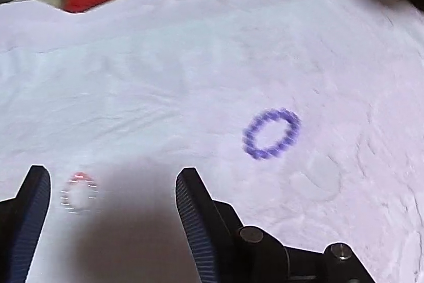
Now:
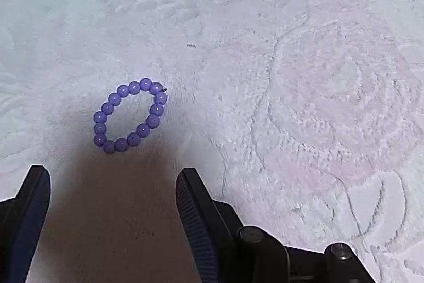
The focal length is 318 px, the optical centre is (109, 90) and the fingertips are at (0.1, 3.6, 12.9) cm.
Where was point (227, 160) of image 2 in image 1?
[342, 170]
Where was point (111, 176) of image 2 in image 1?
[259, 175]
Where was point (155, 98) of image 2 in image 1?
[292, 124]
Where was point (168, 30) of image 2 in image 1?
[298, 77]
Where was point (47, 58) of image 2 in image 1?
[198, 82]
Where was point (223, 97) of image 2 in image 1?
[339, 129]
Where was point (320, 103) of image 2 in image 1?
[399, 140]
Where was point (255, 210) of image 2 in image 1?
[359, 202]
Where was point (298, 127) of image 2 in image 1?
[385, 153]
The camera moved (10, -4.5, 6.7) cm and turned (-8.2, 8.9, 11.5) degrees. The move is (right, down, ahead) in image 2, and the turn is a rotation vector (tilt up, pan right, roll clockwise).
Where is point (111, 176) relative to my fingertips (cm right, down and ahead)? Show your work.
Match in image 1: (259, 175)
Lens distortion: too large to triangulate
Depth by eye ≈ 21.1 cm
Right of the camera = (x - centre x) * depth / focal length = (111 - 109) * 21.1 / 318 = 0.1 cm
Down from the camera = (y - centre y) * depth / focal length = (176 - 90) * 21.1 / 318 = 5.7 cm
From the fingertips = (right, down, depth) - fingertips = (0.1, 5.7, 21.1) - (0.1, 3.6, 12.9) = (0.0, 2.1, 8.2) cm
Between the fingers? no
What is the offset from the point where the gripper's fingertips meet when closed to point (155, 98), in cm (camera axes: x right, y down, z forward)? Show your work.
Match in image 1: (292, 124)
Lens distortion: too large to triangulate
Depth by eye ≈ 23.2 cm
Right of the camera = (x - centre x) * depth / focal length = (155 - 109) * 23.2 / 318 = 3.4 cm
Down from the camera = (y - centre y) * depth / focal length = (98 - 90) * 23.2 / 318 = 0.6 cm
From the fingertips = (right, down, depth) - fingertips = (3.4, 0.6, 23.2) - (0.1, 3.6, 12.9) = (3.3, -3.0, 10.3) cm
Between the fingers? no
